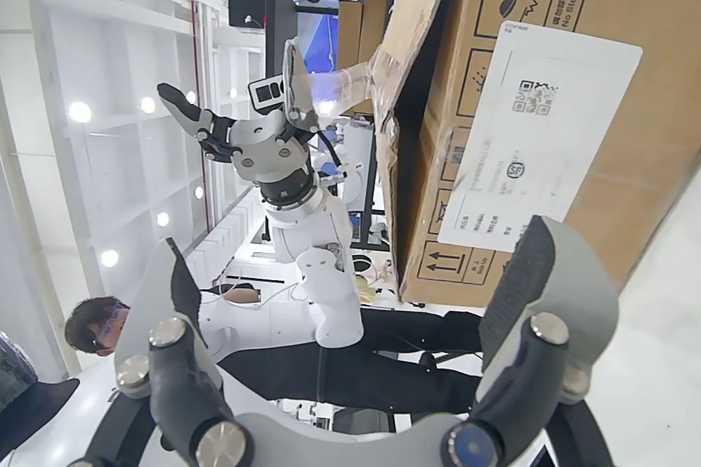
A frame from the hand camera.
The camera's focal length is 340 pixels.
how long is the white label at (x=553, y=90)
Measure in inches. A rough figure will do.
5 inches

